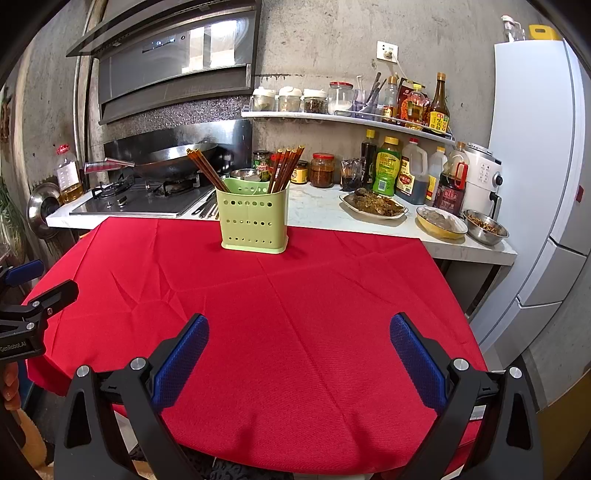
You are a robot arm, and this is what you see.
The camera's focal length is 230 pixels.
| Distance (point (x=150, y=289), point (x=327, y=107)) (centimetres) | 77 |
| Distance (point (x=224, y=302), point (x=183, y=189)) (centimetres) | 59 |
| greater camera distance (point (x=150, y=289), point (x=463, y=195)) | point (x=463, y=195) |
